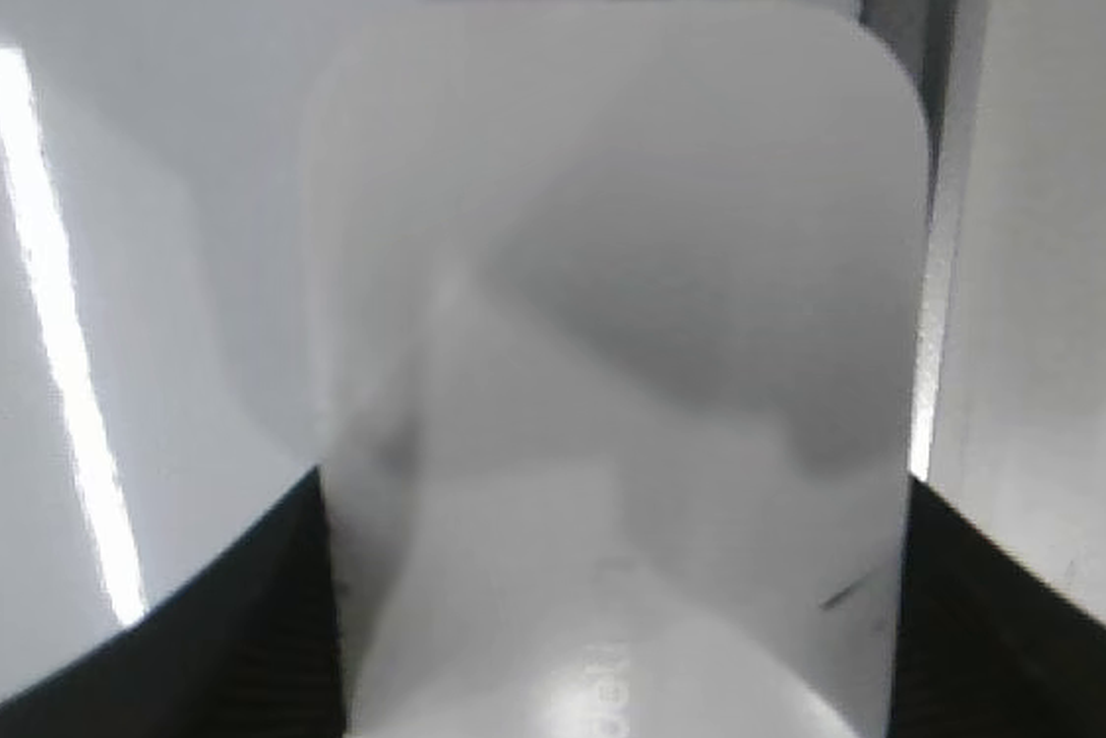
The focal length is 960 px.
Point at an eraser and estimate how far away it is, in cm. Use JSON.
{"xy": [614, 378], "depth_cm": 9.6}
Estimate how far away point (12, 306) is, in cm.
16.4
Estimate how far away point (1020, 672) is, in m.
0.08
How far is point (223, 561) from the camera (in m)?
0.09
